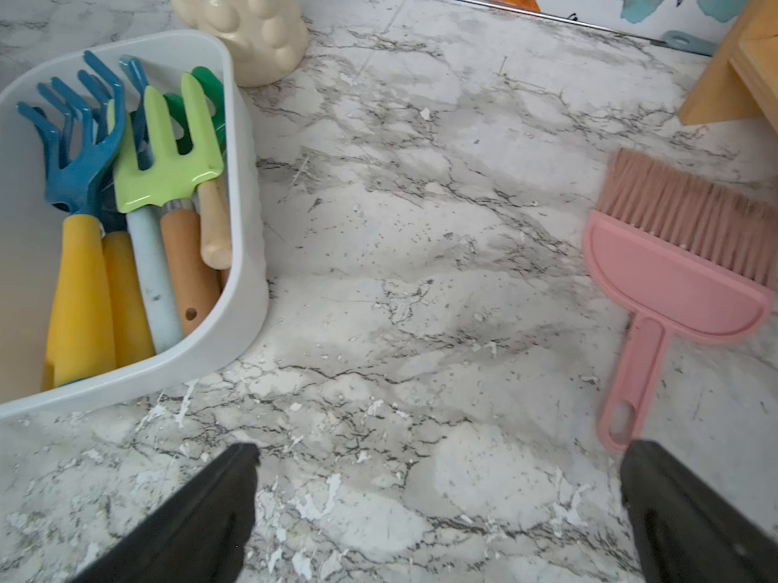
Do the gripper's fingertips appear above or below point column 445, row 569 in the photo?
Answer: above
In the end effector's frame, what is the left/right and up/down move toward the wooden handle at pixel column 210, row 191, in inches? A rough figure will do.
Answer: 6 to the left, 0 up
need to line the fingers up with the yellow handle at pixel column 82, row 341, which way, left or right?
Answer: left
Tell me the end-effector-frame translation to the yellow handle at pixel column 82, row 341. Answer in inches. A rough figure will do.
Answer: 7 to the left, 2 down, 4 forward
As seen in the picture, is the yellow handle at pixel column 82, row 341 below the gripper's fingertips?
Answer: no
